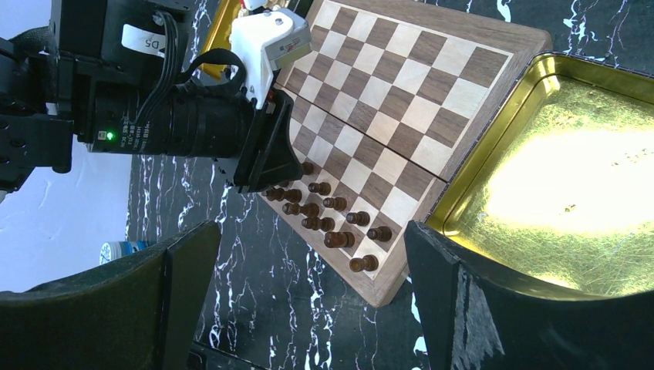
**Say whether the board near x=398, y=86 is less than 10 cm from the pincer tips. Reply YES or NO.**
NO

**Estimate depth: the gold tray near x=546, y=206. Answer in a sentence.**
The depth is 27.0 cm.

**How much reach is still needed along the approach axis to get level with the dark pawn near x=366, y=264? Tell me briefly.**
About 7.1 cm.

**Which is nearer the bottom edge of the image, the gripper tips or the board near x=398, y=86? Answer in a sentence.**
The gripper tips are nearer the bottom of the image than the board near x=398, y=86.

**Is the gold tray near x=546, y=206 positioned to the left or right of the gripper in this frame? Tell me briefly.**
Right.

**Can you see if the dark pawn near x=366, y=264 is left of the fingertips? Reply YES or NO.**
NO

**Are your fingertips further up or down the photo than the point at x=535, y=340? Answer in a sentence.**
In the photo, the fingertips appear further up.

